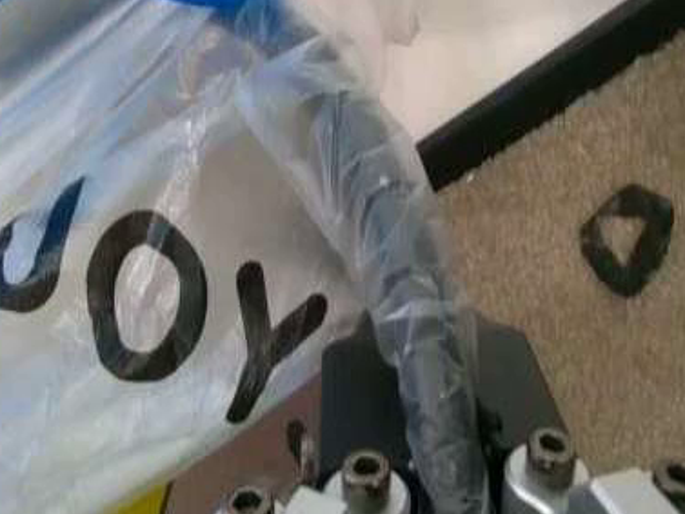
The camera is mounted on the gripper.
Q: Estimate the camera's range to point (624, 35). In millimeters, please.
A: 470
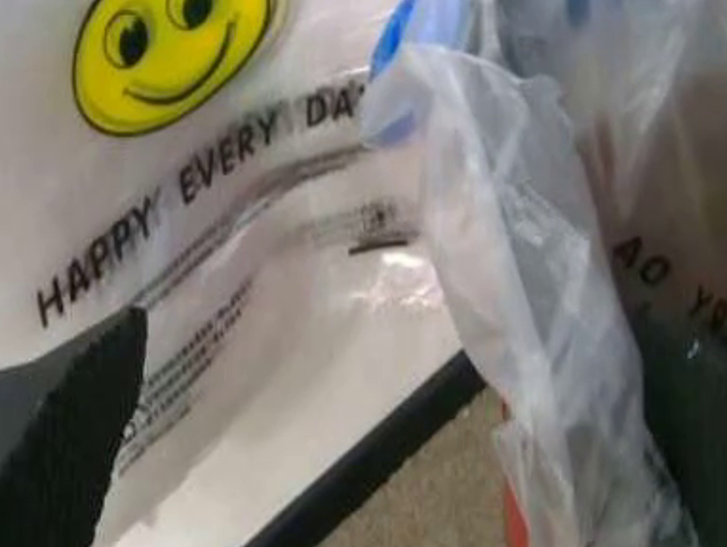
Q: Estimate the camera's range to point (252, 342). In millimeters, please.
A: 368
